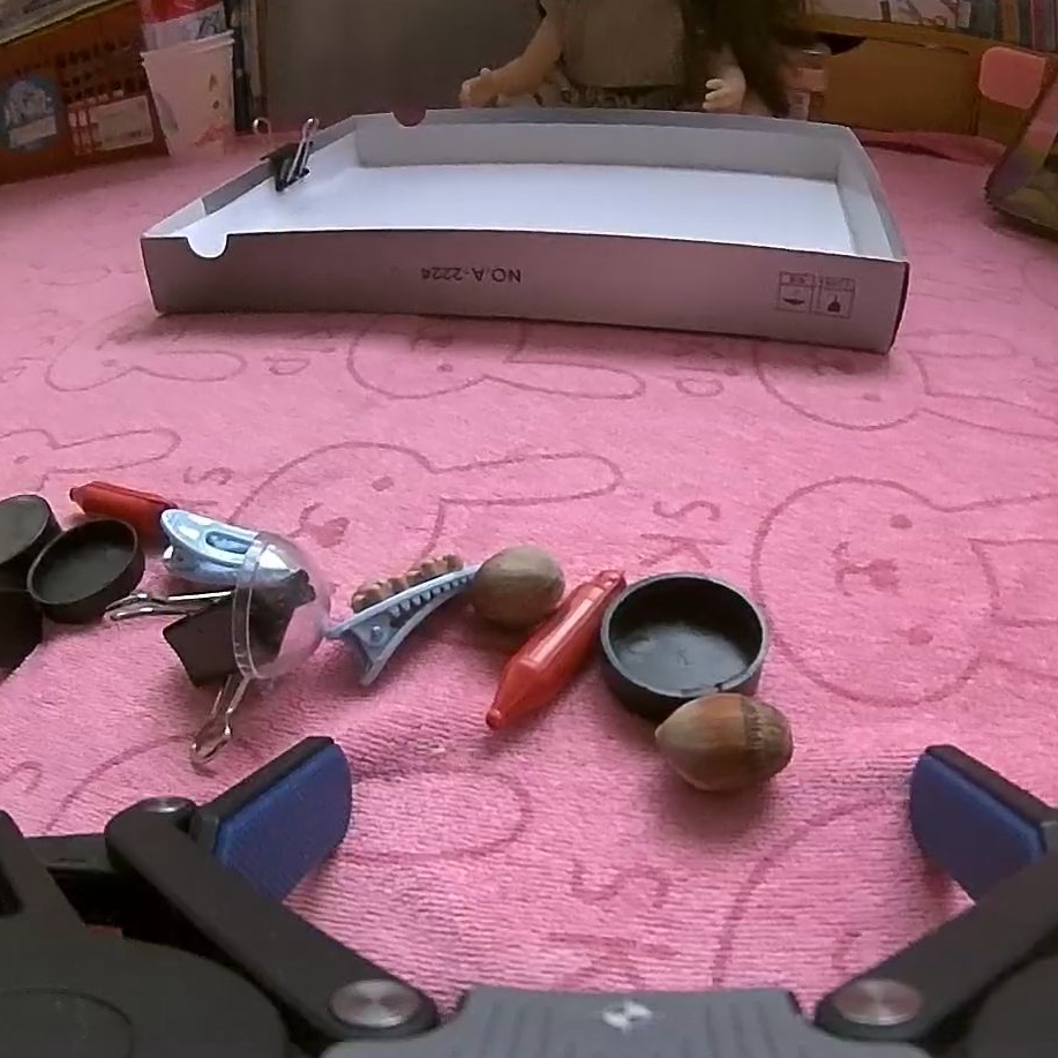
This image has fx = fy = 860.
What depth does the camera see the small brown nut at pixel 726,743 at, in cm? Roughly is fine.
15 cm
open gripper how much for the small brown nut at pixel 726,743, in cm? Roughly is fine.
2 cm
